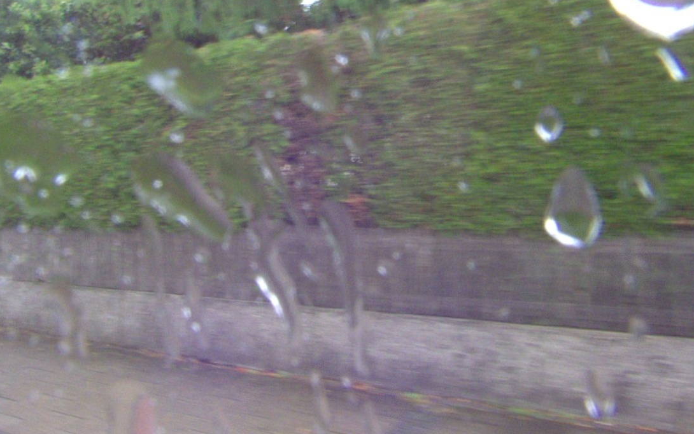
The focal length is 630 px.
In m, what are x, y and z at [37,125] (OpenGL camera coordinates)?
(-3.10, 0.88, -6.11)

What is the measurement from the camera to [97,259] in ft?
19.5

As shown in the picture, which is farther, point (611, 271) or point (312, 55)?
point (312, 55)

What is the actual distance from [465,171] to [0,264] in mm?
5289

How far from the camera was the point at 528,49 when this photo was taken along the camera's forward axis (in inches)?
154

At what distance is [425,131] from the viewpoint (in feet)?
13.8

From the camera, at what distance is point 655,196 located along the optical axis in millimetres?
3571

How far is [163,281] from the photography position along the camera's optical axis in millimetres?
5437

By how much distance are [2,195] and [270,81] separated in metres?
3.61

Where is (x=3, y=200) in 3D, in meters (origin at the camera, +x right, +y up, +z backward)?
(-3.64, 0.17, -6.44)

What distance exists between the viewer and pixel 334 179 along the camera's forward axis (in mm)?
4505

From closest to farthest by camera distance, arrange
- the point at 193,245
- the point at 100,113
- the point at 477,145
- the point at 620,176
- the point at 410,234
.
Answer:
the point at 620,176, the point at 477,145, the point at 410,234, the point at 193,245, the point at 100,113

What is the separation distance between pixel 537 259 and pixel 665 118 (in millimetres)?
1041

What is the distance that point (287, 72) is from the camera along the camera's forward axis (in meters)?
4.84

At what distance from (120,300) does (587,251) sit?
400 centimetres

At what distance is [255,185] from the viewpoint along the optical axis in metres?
4.77

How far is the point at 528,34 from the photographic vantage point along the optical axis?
393 centimetres

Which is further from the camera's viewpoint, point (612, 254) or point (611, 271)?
point (611, 271)

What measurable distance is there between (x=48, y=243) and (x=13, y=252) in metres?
0.60

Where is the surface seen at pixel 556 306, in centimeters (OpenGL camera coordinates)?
(126, -52, -387)

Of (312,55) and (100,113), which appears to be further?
(100,113)

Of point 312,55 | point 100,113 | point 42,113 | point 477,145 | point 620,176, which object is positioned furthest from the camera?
point 42,113

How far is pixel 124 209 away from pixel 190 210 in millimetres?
808
